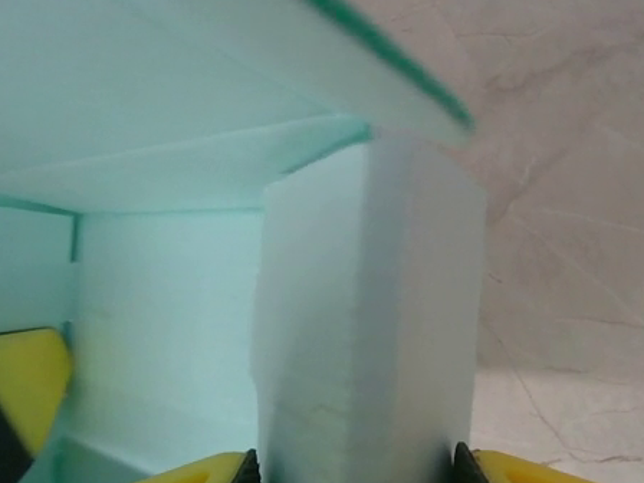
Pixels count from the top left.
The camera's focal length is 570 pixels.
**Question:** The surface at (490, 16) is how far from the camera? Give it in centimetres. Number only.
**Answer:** 19.4

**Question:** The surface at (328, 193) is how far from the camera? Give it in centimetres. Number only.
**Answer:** 9.4

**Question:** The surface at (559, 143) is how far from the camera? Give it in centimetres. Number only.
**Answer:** 17.7

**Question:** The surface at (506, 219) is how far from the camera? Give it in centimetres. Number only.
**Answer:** 18.5

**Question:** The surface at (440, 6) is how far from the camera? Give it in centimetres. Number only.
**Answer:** 20.6

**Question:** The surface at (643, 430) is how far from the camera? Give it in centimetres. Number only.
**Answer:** 15.7

